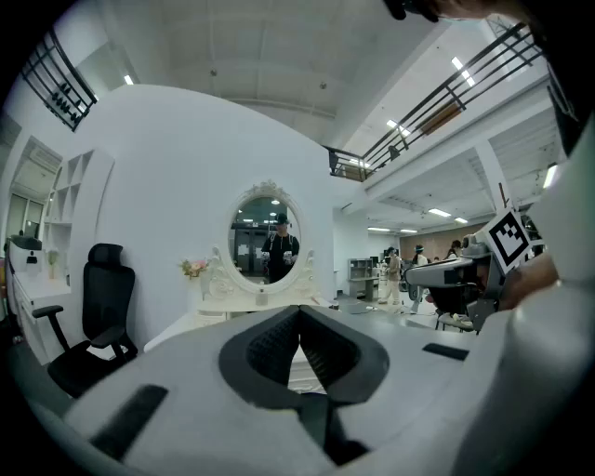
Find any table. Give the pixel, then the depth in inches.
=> (x=236, y=304), 28in
